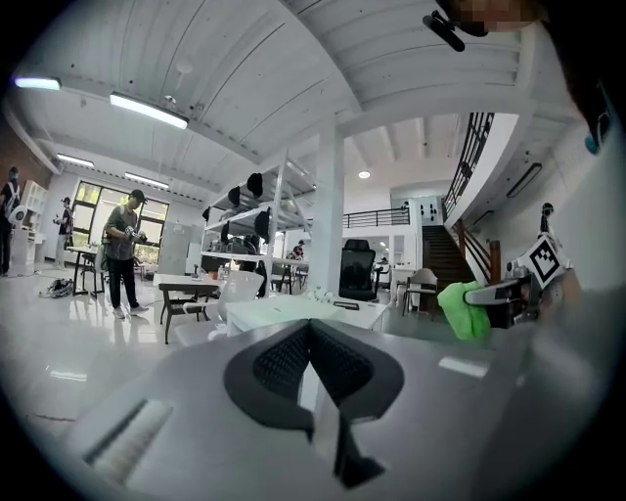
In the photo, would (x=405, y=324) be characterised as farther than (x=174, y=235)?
No

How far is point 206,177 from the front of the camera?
3.094m

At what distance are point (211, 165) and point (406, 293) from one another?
15.033ft

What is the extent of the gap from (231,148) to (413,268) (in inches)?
155.55

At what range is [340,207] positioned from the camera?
1.455m

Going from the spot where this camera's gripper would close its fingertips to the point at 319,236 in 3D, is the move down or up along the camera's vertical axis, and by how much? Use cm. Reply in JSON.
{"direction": "up", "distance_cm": 16.1}

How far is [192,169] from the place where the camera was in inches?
105.76

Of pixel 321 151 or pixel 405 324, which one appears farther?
pixel 405 324

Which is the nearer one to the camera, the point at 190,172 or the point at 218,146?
the point at 218,146

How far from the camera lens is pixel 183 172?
2.738 m

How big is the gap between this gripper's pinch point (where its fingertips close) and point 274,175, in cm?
152.5

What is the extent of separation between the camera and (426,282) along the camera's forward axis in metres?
2.112

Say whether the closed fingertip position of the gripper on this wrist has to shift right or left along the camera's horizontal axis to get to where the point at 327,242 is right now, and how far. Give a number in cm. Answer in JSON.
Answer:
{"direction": "right", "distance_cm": 15.7}

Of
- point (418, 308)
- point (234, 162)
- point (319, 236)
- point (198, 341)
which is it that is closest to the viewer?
point (198, 341)

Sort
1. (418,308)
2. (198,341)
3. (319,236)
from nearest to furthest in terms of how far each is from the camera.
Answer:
(198,341) < (319,236) < (418,308)

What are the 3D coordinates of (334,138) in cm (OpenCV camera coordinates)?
(28.9, -124.8, 144.2)

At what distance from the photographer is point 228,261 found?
2.606 metres

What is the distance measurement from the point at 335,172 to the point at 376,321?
4.477 feet

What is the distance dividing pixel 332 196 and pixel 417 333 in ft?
6.376

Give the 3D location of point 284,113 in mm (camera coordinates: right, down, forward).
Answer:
(-326, -1804, 1548)

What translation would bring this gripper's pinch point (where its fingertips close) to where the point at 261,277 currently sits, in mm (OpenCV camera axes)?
(-344, 158, 906)

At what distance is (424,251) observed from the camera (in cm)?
237.3

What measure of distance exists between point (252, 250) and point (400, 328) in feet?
7.427

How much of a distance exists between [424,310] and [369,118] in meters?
3.117

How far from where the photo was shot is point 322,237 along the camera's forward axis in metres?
1.341

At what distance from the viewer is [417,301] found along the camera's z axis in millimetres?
2279

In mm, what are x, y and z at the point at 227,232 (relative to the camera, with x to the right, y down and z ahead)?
(-909, -174, 1527)
